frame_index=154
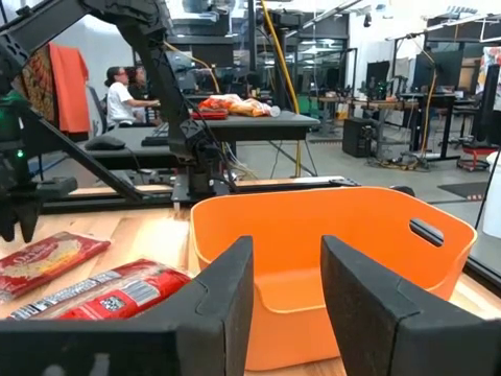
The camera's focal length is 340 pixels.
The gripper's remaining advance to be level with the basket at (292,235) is 297 mm.
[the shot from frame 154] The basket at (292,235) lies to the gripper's right.
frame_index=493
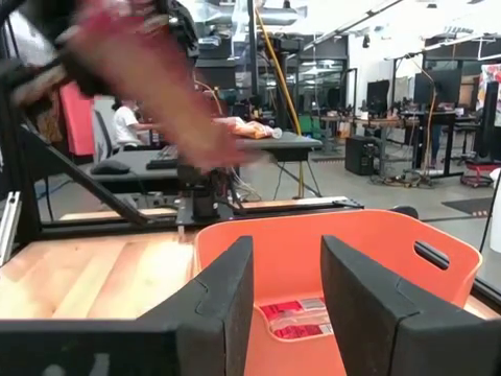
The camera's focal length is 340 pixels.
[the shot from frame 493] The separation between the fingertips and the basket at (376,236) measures 370 mm.
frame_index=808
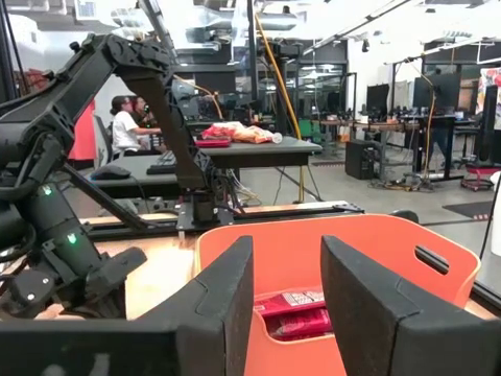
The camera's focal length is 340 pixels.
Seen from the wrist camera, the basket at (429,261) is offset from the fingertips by 182 mm right.
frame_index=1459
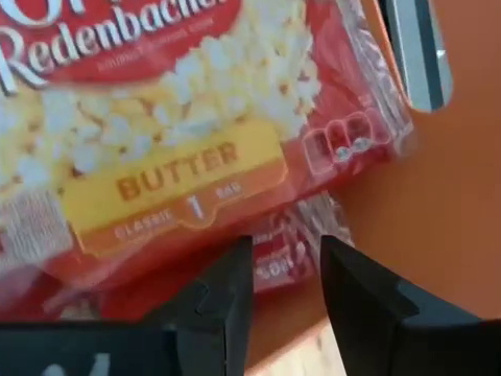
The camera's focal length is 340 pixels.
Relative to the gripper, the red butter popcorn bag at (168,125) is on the left.
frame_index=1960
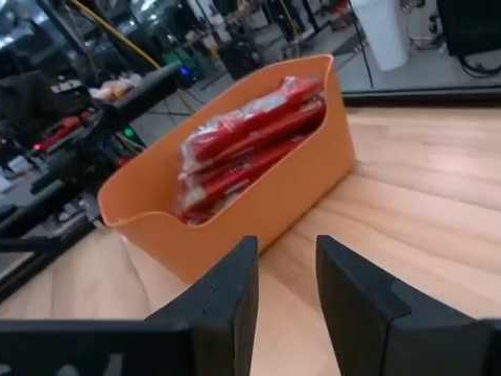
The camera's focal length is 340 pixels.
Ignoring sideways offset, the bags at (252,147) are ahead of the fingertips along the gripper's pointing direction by 244 mm.
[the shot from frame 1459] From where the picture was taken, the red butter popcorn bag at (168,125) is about 96 mm away.
